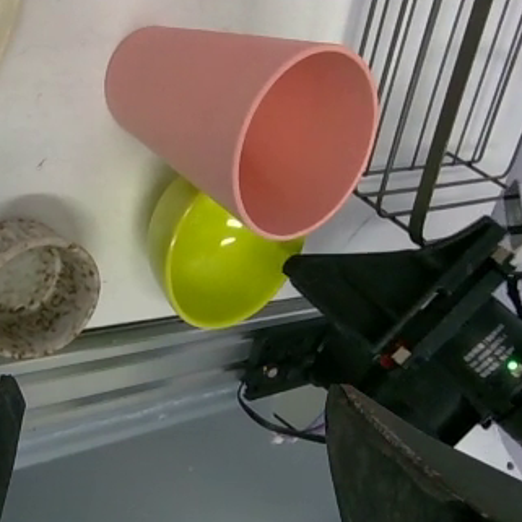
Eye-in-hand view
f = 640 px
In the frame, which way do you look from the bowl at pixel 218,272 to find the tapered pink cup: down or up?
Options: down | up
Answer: up
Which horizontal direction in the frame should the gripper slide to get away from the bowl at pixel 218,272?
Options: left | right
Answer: left
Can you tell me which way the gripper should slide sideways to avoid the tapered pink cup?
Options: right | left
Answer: left
